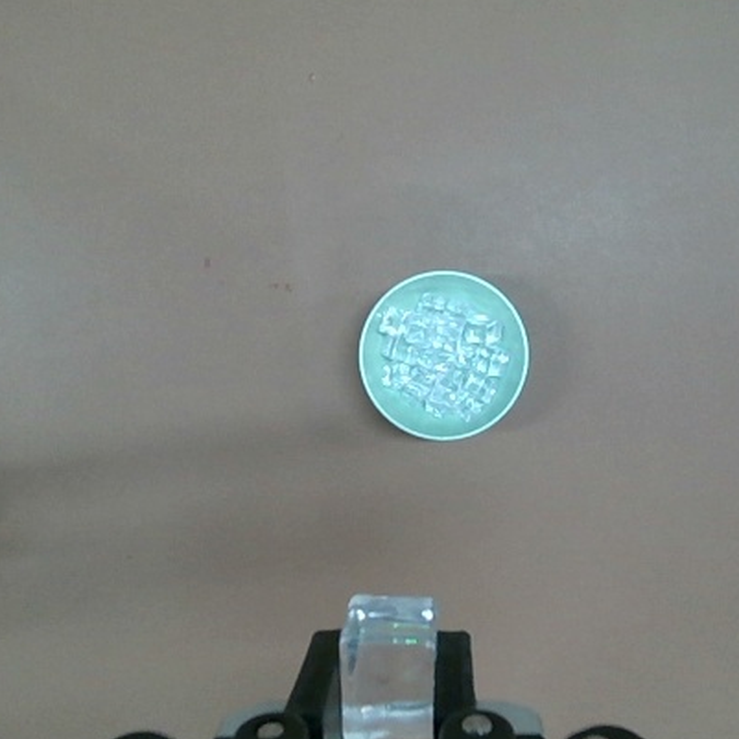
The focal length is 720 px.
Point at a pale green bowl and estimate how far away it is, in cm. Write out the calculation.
Position in the image: (410, 417)
Opposite edges: (444, 271), (444, 439)
Apparent size = 439 - 271 = 168 px
True size: about 13.6 cm
Depth = focal length * true size / apparent size = 720 * 13.6 / 168 = 58.3 cm
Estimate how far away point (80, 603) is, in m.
0.651
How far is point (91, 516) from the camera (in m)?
0.639
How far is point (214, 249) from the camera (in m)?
0.604
